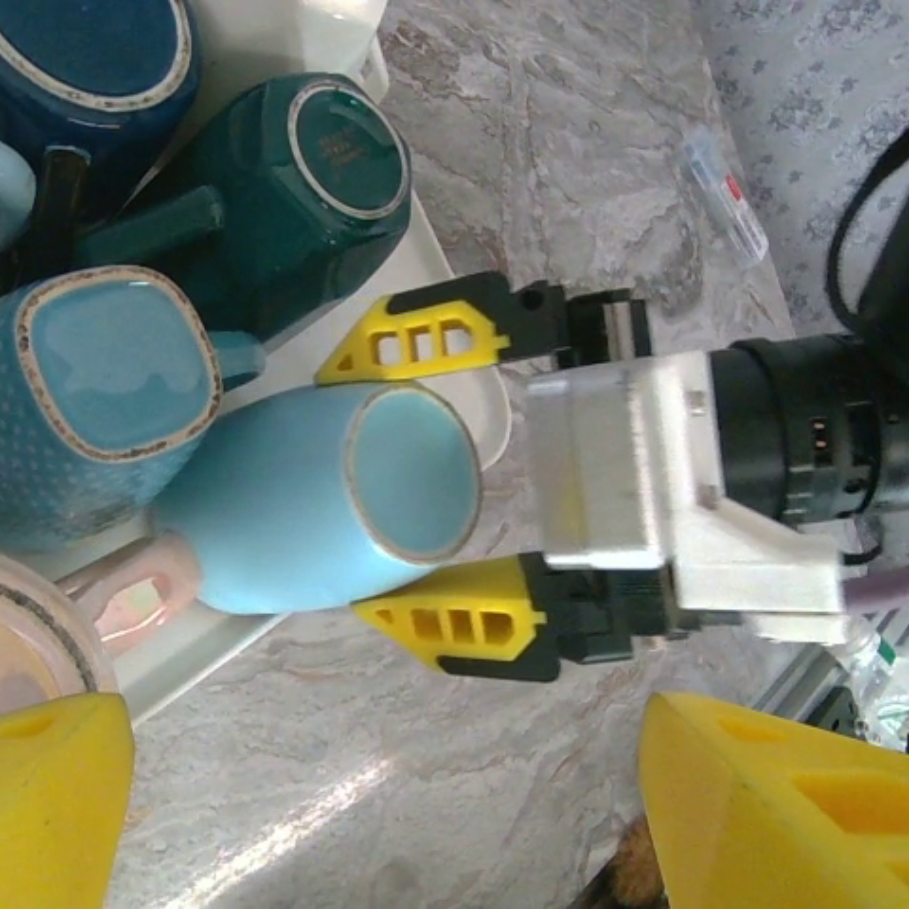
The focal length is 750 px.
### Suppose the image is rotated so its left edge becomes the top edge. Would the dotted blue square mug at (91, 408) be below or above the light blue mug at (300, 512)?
Above

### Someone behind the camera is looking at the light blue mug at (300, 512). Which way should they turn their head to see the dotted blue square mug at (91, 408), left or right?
Left

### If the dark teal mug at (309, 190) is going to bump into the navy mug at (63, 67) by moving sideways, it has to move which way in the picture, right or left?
Left

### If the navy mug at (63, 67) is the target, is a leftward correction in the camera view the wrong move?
No

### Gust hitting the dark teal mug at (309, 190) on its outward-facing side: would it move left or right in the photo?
Right

